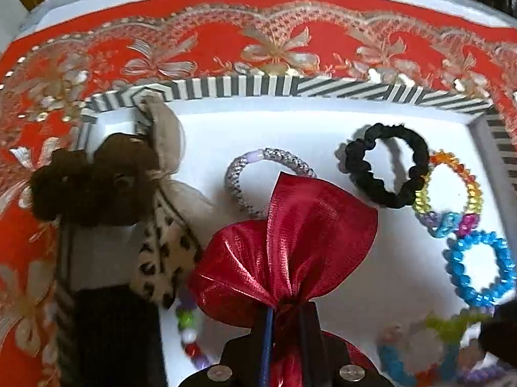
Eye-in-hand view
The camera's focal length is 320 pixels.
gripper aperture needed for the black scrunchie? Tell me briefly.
The black scrunchie is approximately 5.5 centimetres in width.
